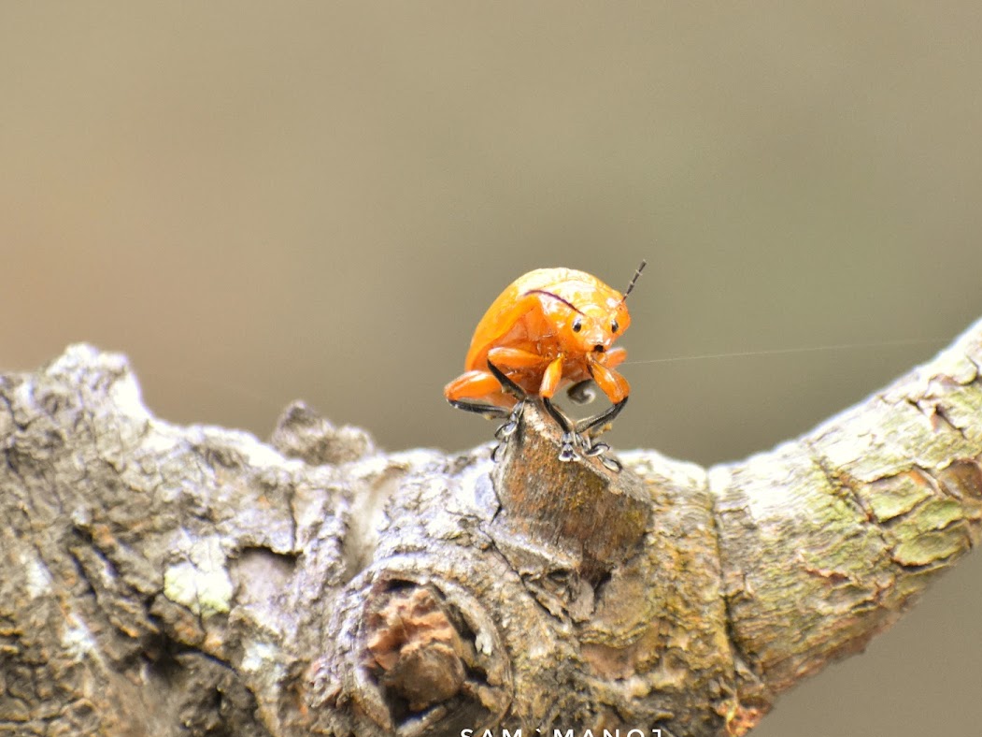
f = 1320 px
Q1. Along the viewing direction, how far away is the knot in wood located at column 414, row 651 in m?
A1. 0.067

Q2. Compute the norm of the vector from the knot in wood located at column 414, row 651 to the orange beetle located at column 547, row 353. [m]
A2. 0.020

